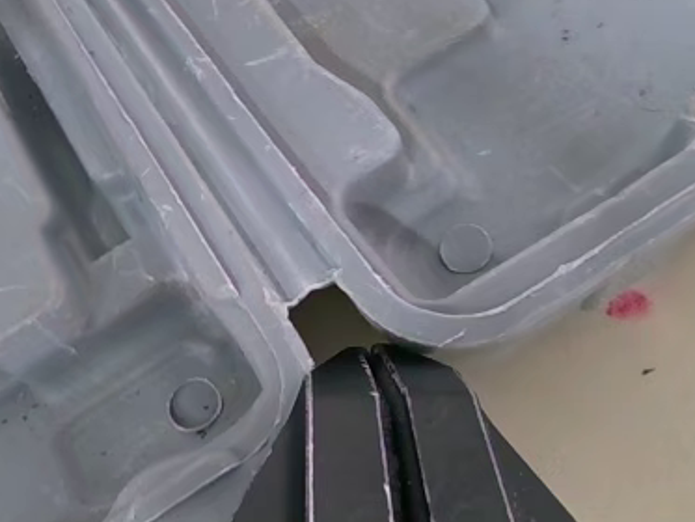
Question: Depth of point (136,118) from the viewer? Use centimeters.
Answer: 11.2 centimeters.

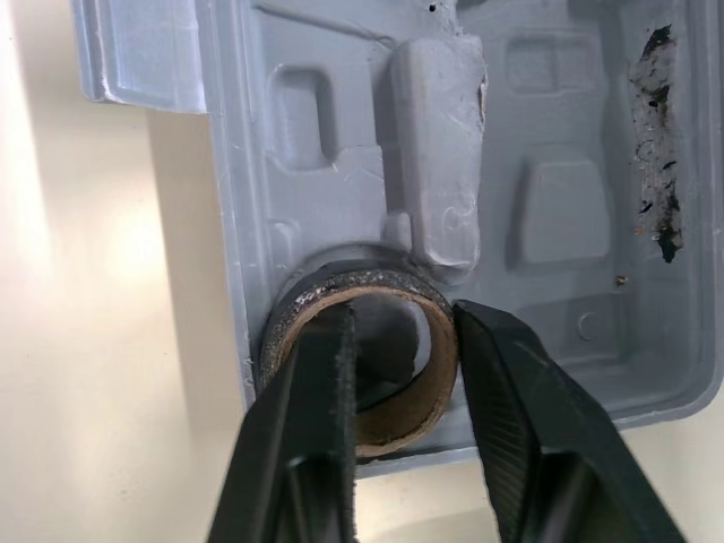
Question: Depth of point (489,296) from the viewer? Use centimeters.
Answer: 11.2 centimeters.

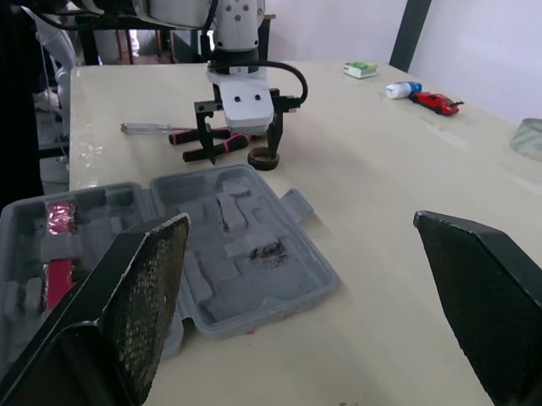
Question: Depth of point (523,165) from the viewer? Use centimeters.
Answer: 55.3 centimeters.

